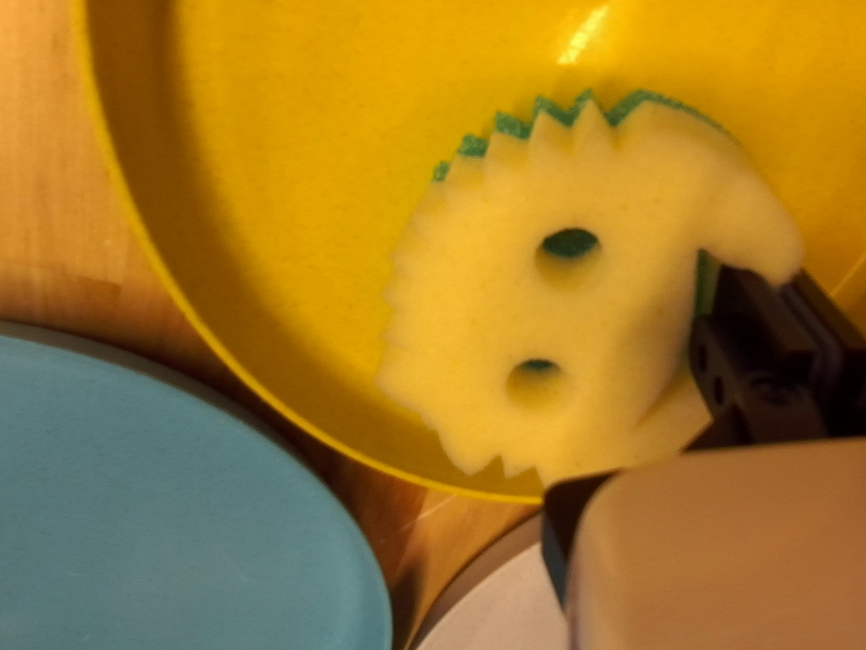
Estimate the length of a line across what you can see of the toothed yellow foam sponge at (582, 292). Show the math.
Real span ≈ 7.1 cm
Edges: (423, 198), (684, 353)
Apparent span = √((684 − 423)² + (353 − 198)²) = 304 px
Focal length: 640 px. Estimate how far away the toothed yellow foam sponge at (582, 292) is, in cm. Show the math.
Distance from the camera = focal length × real span ÷ apparent span = 640 × 7.1 ÷ 304 = 14.9 cm
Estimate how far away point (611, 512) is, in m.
0.074
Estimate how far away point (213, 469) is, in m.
0.204
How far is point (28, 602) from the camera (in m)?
0.213
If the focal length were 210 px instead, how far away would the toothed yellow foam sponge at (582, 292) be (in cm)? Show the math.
Distance from the camera = focal length × real span ÷ apparent span = 210 × 7.1 ÷ 304 = 4.9 cm
